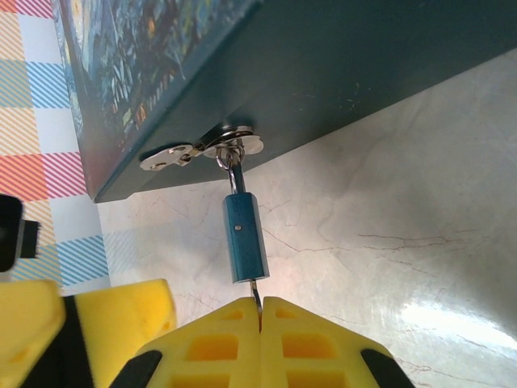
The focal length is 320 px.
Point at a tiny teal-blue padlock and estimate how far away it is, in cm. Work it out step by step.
Pixel: (245, 238)
Endpoints: (237, 193), (251, 280)
Span in pixels = sqrt((251 - 237)^2 + (280 - 193)^2) = 88 px
Physical span ≈ 2.4 cm
Distance = focal length * physical span / span in pixels = 320 * 2.4 / 88 = 8.7 cm
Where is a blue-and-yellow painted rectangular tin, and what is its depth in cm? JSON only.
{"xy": [339, 65], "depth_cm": 6.1}
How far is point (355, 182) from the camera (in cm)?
11.6
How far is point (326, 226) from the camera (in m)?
0.130
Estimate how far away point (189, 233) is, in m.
0.250
